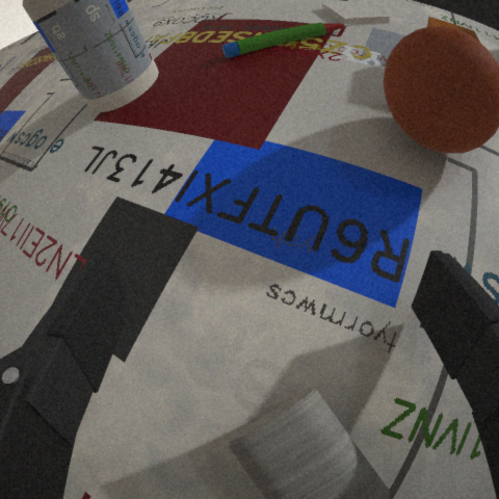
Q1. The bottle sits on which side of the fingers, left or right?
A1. Left.

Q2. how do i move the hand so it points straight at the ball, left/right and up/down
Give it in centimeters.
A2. Right: 7.0 centimeters and up: 7.0 centimeters.

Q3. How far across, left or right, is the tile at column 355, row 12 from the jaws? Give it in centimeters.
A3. Right: 9.3 centimeters.

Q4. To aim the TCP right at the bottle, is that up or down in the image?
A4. Up.

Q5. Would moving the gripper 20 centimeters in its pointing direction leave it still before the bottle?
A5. Nope.

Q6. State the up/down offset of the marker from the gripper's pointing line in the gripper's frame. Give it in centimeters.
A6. Up: 10.5 centimeters.

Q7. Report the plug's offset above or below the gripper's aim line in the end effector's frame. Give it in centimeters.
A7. Down: 2.0 centimeters.

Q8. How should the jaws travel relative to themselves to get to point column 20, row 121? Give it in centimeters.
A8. Left: 26.4 centimeters, up: 5.7 centimeters and forward: 20.8 centimeters.

